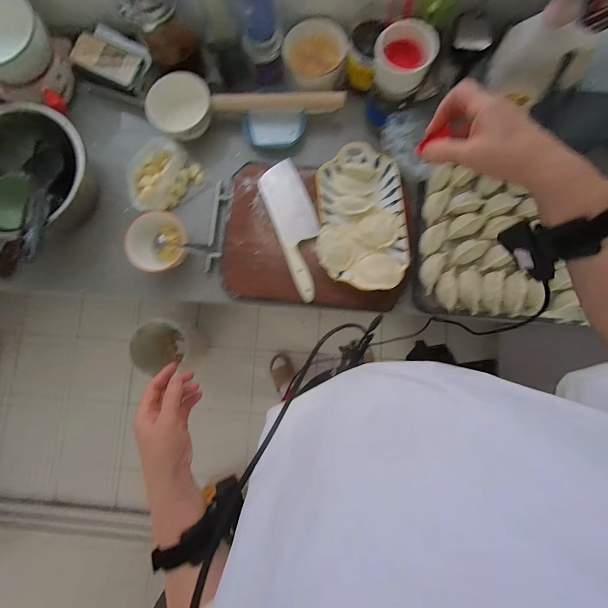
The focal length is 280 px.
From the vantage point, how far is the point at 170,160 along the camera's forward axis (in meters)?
0.584

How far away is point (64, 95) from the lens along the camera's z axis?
644mm

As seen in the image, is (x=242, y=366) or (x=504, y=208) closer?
(x=504, y=208)

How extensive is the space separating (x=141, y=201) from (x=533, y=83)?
713mm

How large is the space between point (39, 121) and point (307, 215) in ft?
1.999

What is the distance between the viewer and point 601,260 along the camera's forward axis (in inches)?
9.86

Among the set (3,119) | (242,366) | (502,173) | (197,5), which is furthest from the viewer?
(242,366)

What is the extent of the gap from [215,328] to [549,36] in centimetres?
126.4

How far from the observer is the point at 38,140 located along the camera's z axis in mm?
607

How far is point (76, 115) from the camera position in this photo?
2.238 ft

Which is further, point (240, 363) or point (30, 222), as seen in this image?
point (240, 363)

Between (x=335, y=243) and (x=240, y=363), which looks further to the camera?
(x=240, y=363)

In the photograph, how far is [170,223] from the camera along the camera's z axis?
574 mm

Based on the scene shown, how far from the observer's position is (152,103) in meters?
0.557

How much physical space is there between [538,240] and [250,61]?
64.0cm

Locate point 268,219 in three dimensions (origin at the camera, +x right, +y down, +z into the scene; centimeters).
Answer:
(-7.5, -17.7, 57.7)

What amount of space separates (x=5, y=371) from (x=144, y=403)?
1.719 metres

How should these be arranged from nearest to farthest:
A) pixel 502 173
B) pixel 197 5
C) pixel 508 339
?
pixel 502 173, pixel 197 5, pixel 508 339

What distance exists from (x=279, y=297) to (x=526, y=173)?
0.432 m

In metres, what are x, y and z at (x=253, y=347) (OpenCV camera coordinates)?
(-0.243, 0.211, 1.337)

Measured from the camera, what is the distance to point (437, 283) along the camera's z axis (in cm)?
53.7

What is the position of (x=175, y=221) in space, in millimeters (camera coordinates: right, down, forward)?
(-269, -174, 578)

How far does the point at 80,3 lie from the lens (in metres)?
0.574
